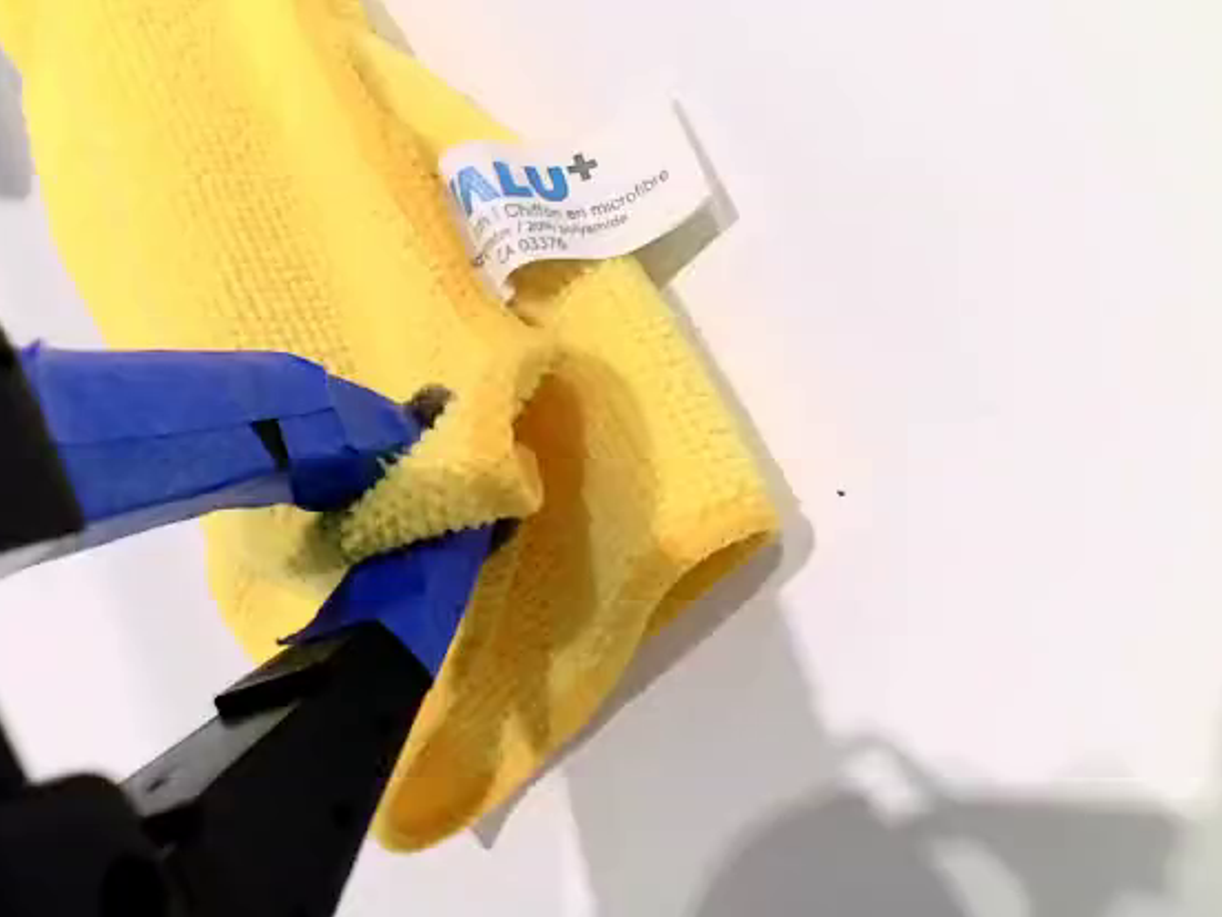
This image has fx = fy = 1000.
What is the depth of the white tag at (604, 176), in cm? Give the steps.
Physical size: about 3.2 cm
Edge pixels: (462, 229), (689, 145)
Apparent size = sqrt((689 - 462)^2 + (229 - 145)^2) = 242 px
Depth = focal length * physical size / apparent size = 1000 * 3.2 / 242 = 13.2 cm
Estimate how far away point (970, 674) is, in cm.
11.8
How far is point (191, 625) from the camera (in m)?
0.206
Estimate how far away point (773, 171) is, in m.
0.125
